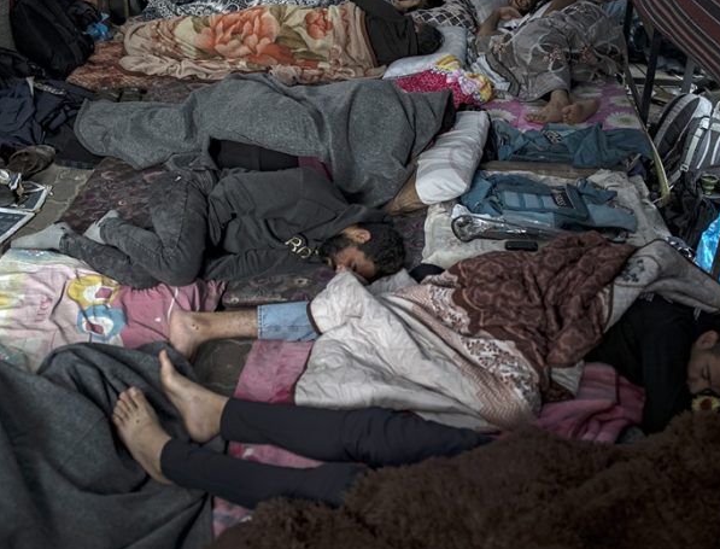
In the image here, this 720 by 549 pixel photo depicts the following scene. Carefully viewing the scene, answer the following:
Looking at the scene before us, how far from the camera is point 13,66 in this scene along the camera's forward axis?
145 inches

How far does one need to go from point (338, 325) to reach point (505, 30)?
2945 mm

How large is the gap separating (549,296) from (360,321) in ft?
1.87

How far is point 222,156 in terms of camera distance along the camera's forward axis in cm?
281

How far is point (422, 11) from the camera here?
15.1ft

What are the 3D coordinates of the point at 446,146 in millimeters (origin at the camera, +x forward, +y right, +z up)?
(2916, 381, 563)

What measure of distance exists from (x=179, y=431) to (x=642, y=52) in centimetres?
479

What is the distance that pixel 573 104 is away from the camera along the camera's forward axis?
343cm

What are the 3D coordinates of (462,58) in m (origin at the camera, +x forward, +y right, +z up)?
(4.01, 0.62, 1.32)

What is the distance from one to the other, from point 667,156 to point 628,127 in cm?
36

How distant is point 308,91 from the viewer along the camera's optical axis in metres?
3.01

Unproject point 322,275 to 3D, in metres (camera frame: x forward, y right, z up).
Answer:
(2.36, -0.13, 0.00)

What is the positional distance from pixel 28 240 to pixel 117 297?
489 millimetres

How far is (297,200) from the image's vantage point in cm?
246

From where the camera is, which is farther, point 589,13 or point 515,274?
point 589,13

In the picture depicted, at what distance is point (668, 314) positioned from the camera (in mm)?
1947

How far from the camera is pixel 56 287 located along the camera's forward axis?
231 centimetres

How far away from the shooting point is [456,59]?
3810 millimetres

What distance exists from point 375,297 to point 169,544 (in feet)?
2.93

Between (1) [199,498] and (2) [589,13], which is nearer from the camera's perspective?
(1) [199,498]

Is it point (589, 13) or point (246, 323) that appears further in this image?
point (589, 13)

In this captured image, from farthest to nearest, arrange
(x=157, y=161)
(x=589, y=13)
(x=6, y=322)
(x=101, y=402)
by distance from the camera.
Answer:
(x=589, y=13), (x=157, y=161), (x=6, y=322), (x=101, y=402)

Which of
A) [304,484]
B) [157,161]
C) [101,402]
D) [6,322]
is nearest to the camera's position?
[304,484]
